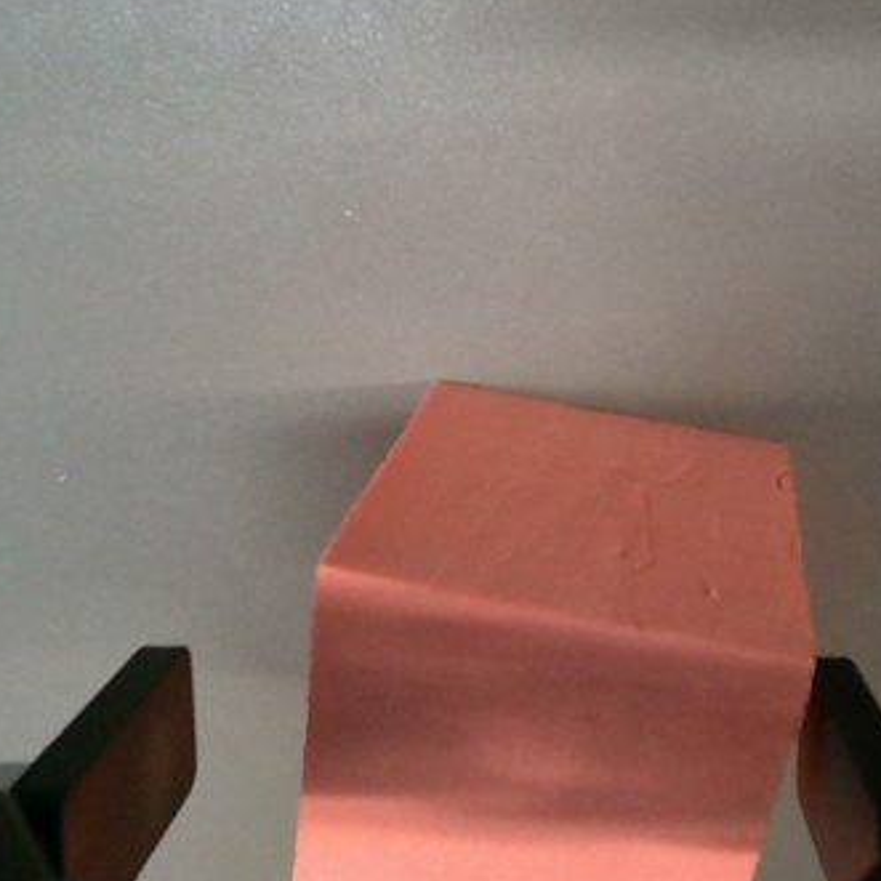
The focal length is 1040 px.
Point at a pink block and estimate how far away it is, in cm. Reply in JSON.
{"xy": [562, 634], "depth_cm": 12.6}
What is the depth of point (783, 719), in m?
0.13
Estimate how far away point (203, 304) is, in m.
0.18
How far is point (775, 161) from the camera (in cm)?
16.2
